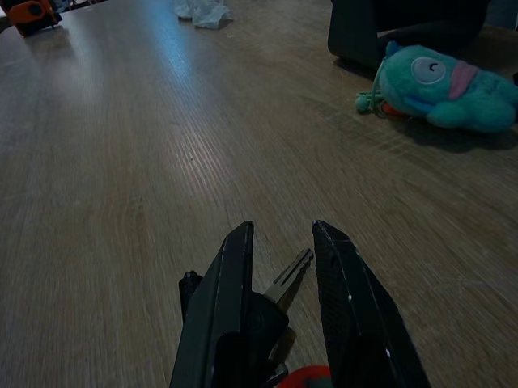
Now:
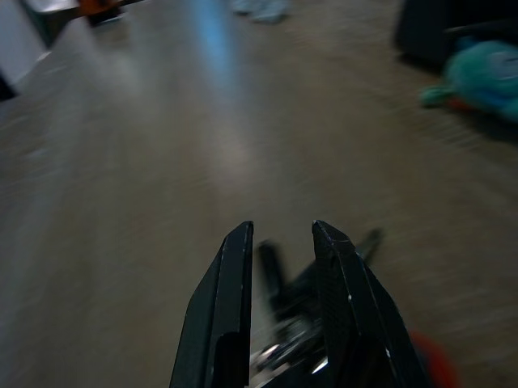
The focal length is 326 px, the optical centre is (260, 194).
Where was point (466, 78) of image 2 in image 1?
[394, 84]
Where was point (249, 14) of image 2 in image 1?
[193, 19]
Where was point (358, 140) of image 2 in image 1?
[295, 150]
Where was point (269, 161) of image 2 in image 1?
[204, 178]
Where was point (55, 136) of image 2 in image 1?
out of view
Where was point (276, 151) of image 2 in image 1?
[211, 167]
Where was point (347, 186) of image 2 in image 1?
[281, 201]
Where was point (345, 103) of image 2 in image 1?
[283, 111]
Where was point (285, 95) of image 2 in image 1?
[224, 105]
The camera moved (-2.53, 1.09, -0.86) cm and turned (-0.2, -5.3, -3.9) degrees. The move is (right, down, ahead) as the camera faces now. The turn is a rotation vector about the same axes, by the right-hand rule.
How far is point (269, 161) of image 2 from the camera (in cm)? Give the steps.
Same point in image 1: (204, 178)
Lens distortion: small
Without the rotation = (204, 178) rotated by (0.2, 5.3, 3.9) degrees = (236, 174)
Parallax in x = 236 − 269 = -33 px
Pixels from centre = 236 − 260 = -24 px
Depth = (focal length × move right − pixels from centre × move ahead) ÷ parallax = (326 × (-2.53) − (-24) × (-0.86)) ÷ (-33) = (-824.78 − 20.64) ÷ (-33) = -845.42 ÷ (-33) = 25.6 cm
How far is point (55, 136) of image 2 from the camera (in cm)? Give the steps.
Same point in image 1: out of view, so can't triangulate
Depth ≈ 35.7 cm
